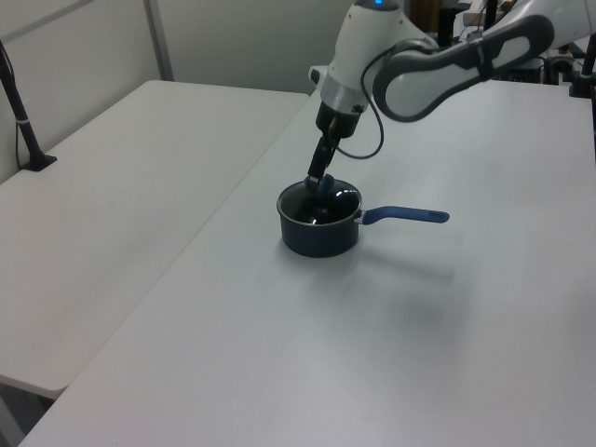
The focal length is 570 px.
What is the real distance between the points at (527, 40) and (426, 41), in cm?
16.6
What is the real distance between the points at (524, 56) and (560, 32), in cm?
5.7
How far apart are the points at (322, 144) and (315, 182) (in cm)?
7.4
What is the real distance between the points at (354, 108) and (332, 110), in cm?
4.5
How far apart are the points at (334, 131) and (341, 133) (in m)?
0.012
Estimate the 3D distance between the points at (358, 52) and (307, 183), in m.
0.263
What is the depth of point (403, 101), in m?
0.836
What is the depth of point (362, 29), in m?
0.878
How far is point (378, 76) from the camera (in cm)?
85.0
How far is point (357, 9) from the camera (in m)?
0.877
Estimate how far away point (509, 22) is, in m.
0.787
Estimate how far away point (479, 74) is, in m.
0.814
